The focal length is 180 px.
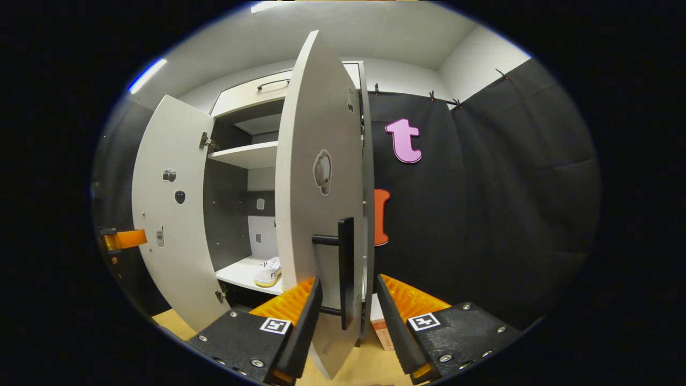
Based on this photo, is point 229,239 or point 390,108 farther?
point 390,108

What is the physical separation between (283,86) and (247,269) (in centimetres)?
73.5

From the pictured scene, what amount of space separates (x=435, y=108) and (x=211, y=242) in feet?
4.506

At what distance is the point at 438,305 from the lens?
78 millimetres

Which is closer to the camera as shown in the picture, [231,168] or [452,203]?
[231,168]

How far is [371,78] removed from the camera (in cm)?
128.3

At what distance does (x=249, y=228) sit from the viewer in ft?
2.209

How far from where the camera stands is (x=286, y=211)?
0.438 ft

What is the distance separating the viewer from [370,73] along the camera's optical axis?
1.289 m

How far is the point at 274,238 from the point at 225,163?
0.405 meters

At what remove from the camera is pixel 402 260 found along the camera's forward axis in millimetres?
790

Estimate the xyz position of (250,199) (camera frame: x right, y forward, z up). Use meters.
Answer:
(-0.417, 0.677, -0.009)

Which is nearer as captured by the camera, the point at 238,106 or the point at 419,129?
the point at 238,106

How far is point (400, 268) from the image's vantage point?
2.583ft

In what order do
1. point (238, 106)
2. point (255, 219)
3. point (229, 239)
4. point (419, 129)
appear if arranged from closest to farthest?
point (238, 106) < point (229, 239) < point (255, 219) < point (419, 129)

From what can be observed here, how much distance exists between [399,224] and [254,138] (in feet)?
2.765

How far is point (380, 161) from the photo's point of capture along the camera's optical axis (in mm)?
841

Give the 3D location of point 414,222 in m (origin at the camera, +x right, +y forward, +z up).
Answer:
(0.349, 0.799, -0.144)

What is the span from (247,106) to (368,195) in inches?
20.06

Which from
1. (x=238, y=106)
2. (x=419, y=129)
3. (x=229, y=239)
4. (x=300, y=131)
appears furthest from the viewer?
(x=419, y=129)

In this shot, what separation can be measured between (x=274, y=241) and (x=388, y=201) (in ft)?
1.865

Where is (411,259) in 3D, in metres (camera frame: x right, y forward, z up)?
(0.347, 0.784, -0.366)

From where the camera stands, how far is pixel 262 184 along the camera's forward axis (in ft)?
2.217
